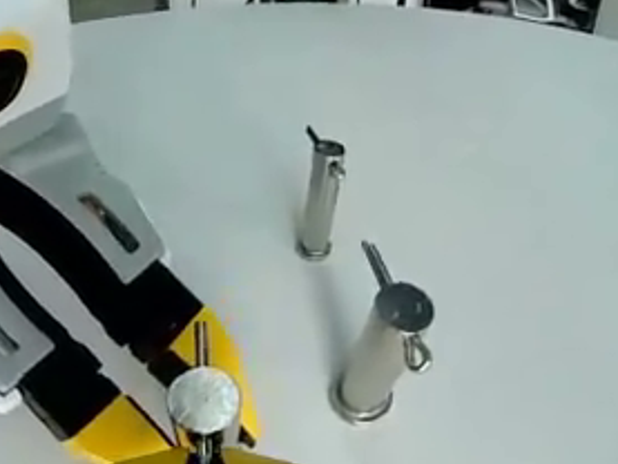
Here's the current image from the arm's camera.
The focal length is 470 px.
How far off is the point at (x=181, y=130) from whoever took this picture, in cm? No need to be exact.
The camera is 31 centimetres from the point at (x=181, y=130).
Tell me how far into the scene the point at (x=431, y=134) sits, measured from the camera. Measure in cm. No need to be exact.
The depth is 34 centimetres.
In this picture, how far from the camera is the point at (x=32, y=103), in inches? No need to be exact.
Its depth is about 4 inches.
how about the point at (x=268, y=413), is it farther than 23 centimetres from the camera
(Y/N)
N
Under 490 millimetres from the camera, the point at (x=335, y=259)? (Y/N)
Y
